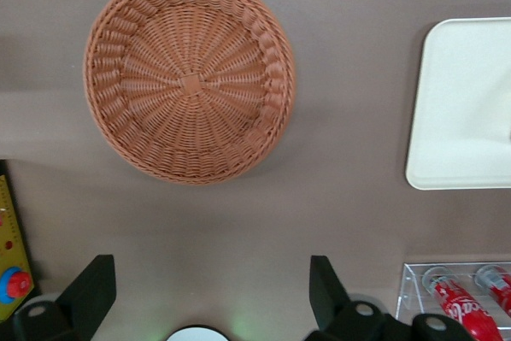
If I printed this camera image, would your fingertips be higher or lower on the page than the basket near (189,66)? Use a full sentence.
In the camera image, the fingertips appear lower than the basket near (189,66).

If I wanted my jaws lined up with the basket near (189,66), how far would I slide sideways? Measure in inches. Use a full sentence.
The side-to-side move that centers the gripper on the basket near (189,66) is 2.4 in left.

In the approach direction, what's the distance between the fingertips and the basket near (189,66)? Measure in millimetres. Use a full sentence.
Looking down the gripper's axis, the fingertips are behind the basket near (189,66) by 350 mm.

